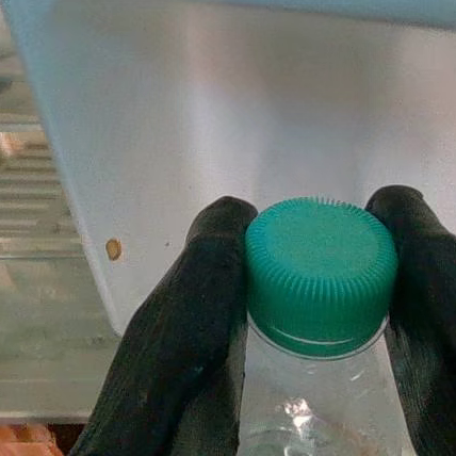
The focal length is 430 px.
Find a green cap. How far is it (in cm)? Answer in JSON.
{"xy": [322, 258], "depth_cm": 7.7}
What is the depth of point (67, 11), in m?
0.170
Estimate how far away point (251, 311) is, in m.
0.081
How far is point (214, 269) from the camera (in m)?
0.069
